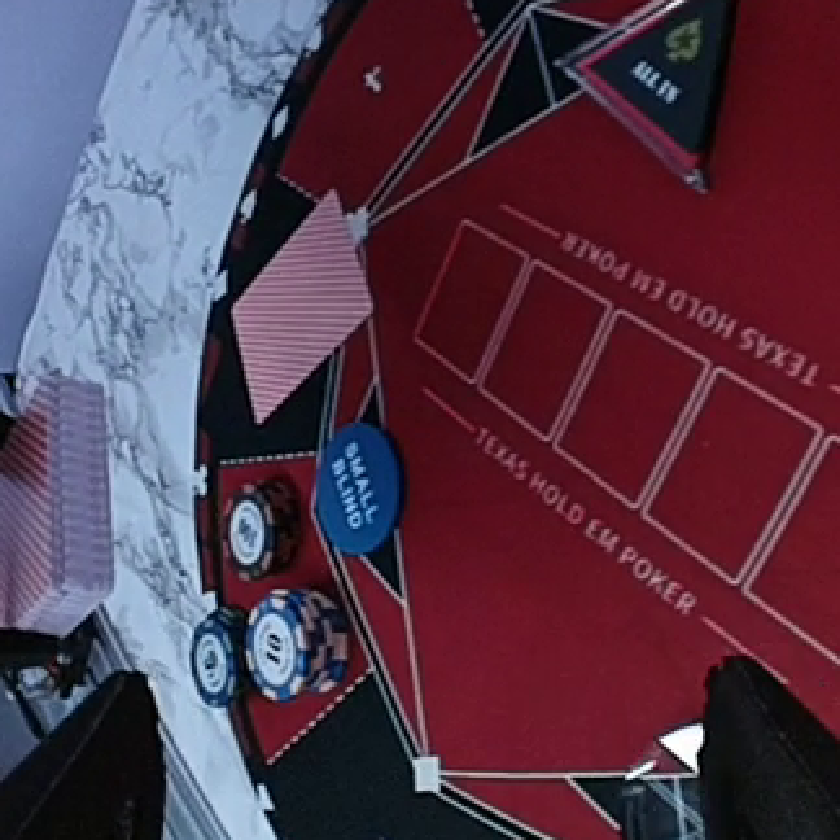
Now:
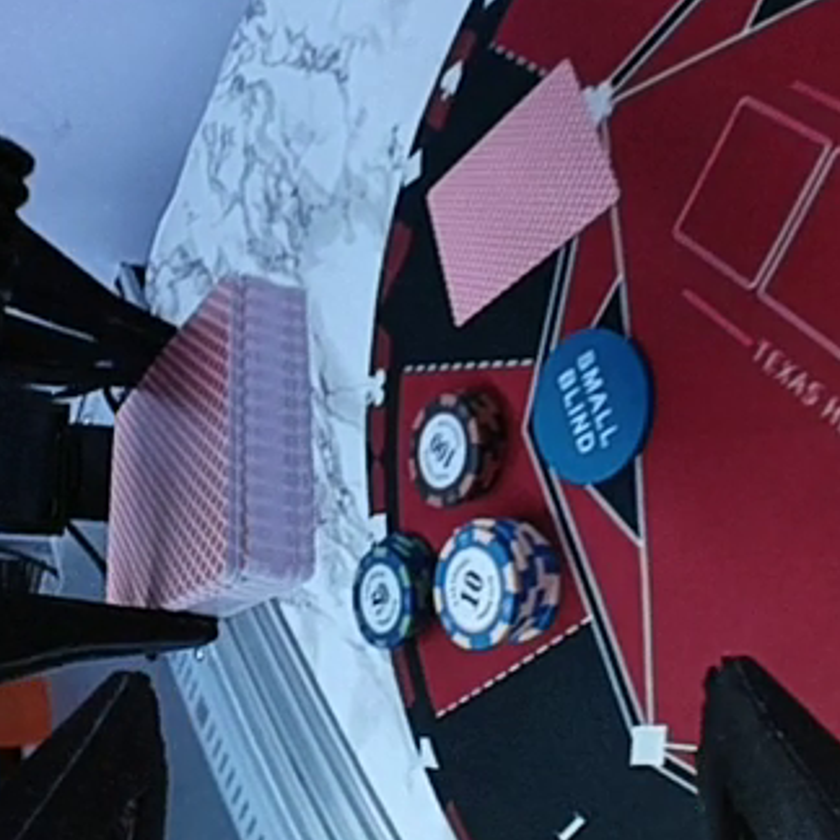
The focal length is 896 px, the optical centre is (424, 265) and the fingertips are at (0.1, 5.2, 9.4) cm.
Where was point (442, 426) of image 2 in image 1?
[245, 511]
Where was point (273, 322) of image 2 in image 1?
[80, 409]
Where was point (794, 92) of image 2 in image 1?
[502, 212]
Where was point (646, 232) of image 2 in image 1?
[394, 338]
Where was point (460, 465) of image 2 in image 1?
[260, 544]
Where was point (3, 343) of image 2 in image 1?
out of view
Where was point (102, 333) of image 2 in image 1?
out of view
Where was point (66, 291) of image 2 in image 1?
out of view
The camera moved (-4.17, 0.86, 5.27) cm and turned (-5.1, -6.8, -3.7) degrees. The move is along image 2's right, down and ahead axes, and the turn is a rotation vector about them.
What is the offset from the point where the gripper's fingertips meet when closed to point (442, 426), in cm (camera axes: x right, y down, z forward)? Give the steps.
In image 1: (245, 511)
Lens distortion: too large to triangulate
Depth by eye ≈ 31.4 cm
Right of the camera = (x - centre x) * depth / focal length = (442 - 424) * 31.4 / 896 = 0.6 cm
Down from the camera = (y - centre y) * depth / focal length = (426 - 265) * 31.4 / 896 = 5.6 cm
Offset = (right, down, depth) - fingertips = (0.6, 5.6, 31.4) - (0.1, 5.2, 9.4) = (0.5, 0.4, 22.0) cm
Between the fingers? no
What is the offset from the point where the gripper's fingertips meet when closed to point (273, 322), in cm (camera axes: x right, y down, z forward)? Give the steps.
In image 1: (80, 409)
Lens distortion: too large to triangulate
Depth by eye ≈ 17.7 cm
Right of the camera = (x - centre x) * depth / focal length = (273 - 424) * 17.7 / 896 = -3.0 cm
Down from the camera = (y - centre y) * depth / focal length = (322 - 265) * 17.7 / 896 = 1.1 cm
Offset = (right, down, depth) - fingertips = (-3.0, 1.1, 17.7) - (0.1, 5.2, 9.4) = (-3.1, -4.1, 8.3) cm
Between the fingers? no
